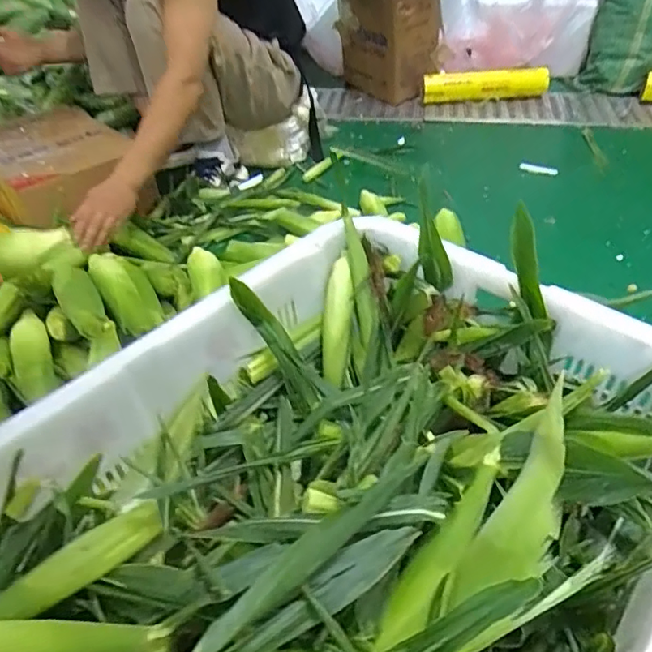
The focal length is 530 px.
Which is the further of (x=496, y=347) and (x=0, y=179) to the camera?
(x=0, y=179)

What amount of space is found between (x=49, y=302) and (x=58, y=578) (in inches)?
22.02

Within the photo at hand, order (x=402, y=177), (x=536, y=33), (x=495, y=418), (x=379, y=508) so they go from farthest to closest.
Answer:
(x=536, y=33) → (x=402, y=177) → (x=495, y=418) → (x=379, y=508)

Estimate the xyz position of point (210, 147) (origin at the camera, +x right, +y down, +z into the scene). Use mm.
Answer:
(-294, -455, 1354)

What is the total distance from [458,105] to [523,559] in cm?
178.3

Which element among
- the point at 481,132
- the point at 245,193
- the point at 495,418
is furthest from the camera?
the point at 481,132

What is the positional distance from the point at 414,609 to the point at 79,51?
1.39m

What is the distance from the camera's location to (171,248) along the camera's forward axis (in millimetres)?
1247

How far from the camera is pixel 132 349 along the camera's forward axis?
0.50 m

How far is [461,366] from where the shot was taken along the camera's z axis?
0.58 meters

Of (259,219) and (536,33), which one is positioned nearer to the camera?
(259,219)

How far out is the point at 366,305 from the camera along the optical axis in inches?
24.67

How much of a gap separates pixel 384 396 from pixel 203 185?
0.93 m

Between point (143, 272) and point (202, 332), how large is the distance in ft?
1.48

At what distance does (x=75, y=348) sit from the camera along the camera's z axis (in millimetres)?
842

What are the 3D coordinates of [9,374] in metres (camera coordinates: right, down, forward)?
(-0.474, 0.072, 0.797)

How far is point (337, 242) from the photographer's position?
25.13 inches

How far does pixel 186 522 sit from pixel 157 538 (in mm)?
32

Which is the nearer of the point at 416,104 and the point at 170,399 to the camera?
the point at 170,399

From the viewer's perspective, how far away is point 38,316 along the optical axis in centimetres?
87.2

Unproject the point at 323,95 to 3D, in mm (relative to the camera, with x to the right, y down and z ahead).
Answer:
(-7, -792, 1830)

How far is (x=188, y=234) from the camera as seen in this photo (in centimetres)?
125.1

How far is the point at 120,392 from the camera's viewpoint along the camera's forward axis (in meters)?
0.50
